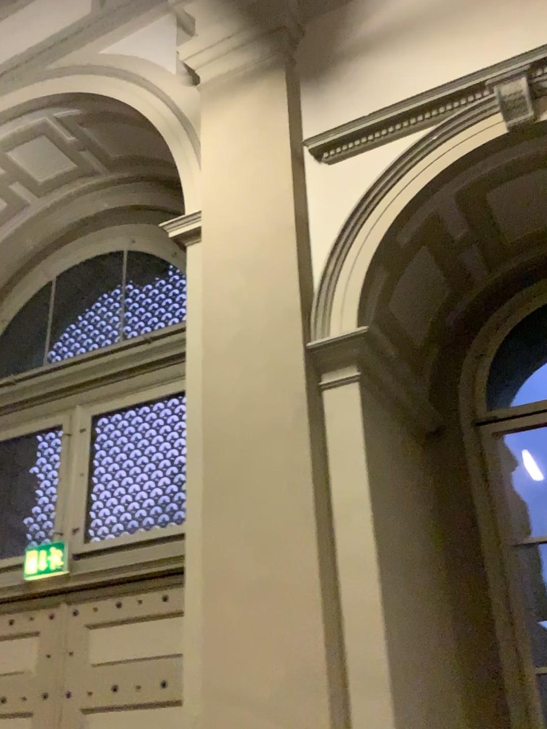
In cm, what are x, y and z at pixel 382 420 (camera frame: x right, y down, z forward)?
(49, 25, 351)

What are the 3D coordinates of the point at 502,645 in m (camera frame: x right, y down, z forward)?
(1.11, 1.36, 3.79)

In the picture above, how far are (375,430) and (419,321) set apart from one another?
1.00 metres

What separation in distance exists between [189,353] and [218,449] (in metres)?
0.55

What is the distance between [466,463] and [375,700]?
164 centimetres

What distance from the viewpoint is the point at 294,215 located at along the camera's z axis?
3.91 metres

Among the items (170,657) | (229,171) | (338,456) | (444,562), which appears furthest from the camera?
(170,657)

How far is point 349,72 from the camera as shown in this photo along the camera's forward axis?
4.21 m

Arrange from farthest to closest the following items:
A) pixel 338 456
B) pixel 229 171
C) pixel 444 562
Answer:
pixel 229 171, pixel 444 562, pixel 338 456

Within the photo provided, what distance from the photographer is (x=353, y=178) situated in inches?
154

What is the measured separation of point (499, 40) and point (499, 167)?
0.63 meters

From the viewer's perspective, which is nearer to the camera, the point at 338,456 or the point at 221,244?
the point at 338,456

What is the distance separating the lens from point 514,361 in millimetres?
4616

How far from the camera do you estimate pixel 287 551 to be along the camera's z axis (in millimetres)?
3108

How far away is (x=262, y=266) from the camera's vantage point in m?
3.78

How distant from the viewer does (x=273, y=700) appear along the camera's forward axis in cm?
288

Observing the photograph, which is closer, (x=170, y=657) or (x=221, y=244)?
(x=221, y=244)

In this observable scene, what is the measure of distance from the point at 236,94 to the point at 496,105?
146 cm

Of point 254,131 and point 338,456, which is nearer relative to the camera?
point 338,456

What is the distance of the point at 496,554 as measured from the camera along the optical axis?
13.1 ft

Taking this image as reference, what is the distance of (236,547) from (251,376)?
2.54 ft

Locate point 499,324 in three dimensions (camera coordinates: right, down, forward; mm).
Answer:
(1267, -222, 4442)

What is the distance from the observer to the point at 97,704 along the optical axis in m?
4.75
